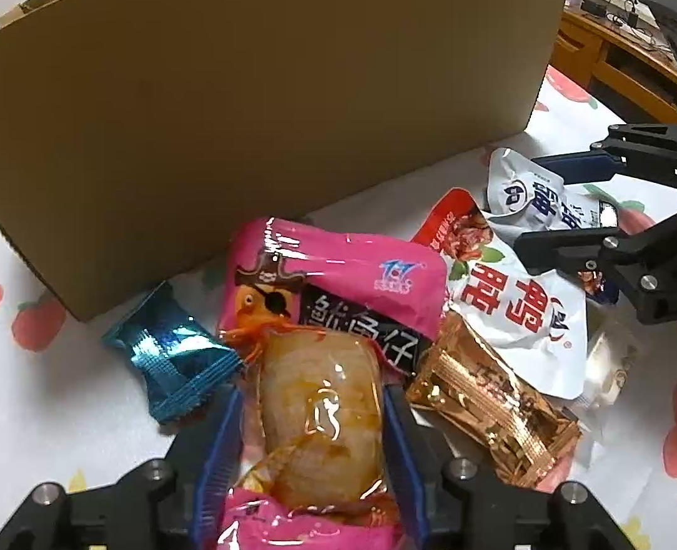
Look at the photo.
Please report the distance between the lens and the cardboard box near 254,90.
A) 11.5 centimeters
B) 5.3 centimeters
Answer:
A
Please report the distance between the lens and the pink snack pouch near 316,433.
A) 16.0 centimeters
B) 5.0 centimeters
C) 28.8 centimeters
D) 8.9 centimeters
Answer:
D
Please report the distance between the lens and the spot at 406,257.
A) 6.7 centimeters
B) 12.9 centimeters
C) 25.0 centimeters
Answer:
B
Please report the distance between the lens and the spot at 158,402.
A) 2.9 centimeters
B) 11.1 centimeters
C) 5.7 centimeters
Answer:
B
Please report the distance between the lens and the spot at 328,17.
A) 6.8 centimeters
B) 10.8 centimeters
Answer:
B
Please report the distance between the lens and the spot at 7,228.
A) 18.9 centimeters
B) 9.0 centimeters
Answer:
B
